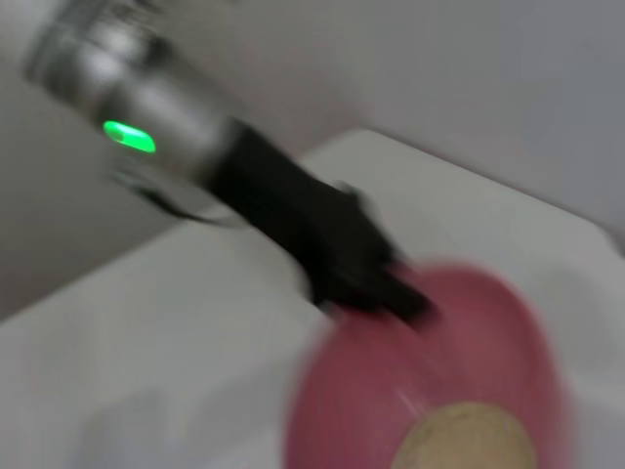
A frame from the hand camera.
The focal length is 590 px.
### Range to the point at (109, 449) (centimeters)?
46.9

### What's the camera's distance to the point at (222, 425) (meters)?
0.454

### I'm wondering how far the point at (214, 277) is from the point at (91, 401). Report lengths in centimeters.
16.0

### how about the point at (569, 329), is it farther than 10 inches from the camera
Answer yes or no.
Yes.

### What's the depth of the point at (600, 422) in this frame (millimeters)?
375

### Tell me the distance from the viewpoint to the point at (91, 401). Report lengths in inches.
20.4

